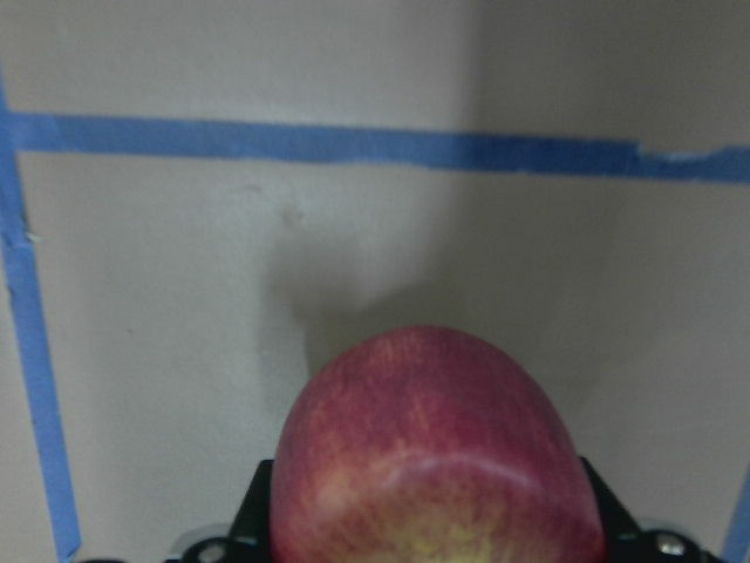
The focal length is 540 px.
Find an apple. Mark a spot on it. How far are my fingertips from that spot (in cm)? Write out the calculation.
Where the fingertips would meet: at (420, 478), depth: about 16.0 cm
Apple: at (423, 452), depth: about 11.3 cm
Ahead = object depth - fingertip depth = 11.3 - 16.0 = -4.7 cm
Right of the fingertips: about -0.3 cm
Down from the fingertips: about -2.2 cm
Distance = sqrt(ahead^2 + right^2 + down^2) = sqrt((-4.7)^2 + (-0.3)^2 + (-2.2)^2) = 5.2 cm
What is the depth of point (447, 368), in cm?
13.0
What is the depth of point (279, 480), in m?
0.122
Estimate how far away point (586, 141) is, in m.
0.140
